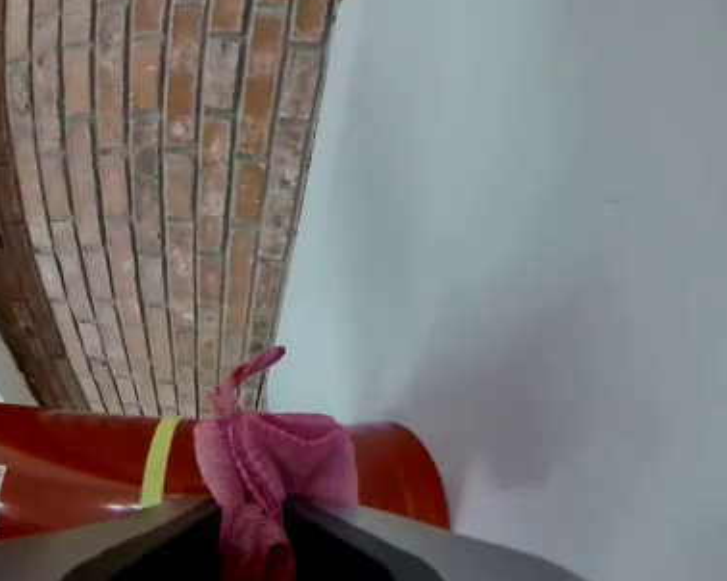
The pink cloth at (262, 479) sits 81 mm from the camera.
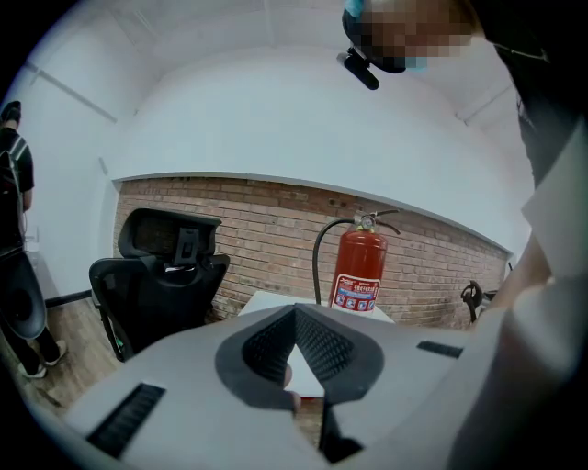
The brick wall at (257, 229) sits 855 mm from the camera.
